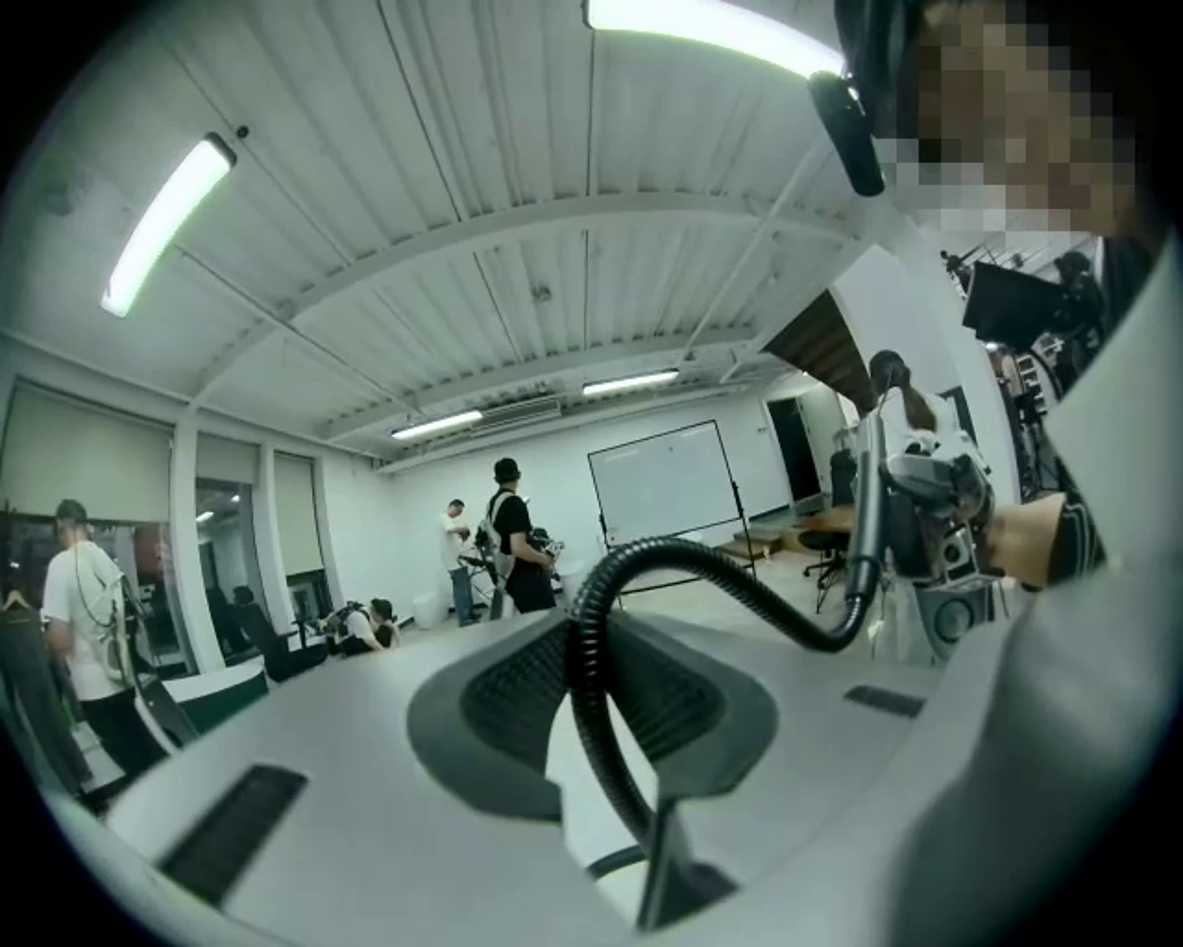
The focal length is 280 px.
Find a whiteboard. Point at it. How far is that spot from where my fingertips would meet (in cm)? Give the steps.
Where the fingertips would meet: pixel (606, 602), depth ≈ 11.0 cm
Whiteboard: pixel (664, 479), depth ≈ 233.0 cm
Ahead = object depth - fingertip depth = 233.0 - 11.0 = 222.0 cm
Right of the fingertips ≈ 65.3 cm
Down from the fingertips ≈ -0.4 cm
Straight-line distance = sqrt(ahead^2 + right^2 + down^2) = sqrt(222.0^2 + 65.3^2 + (-0.4)^2) = 231.4 cm
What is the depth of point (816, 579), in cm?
208.8
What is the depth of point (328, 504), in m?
2.671
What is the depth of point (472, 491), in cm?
400.7
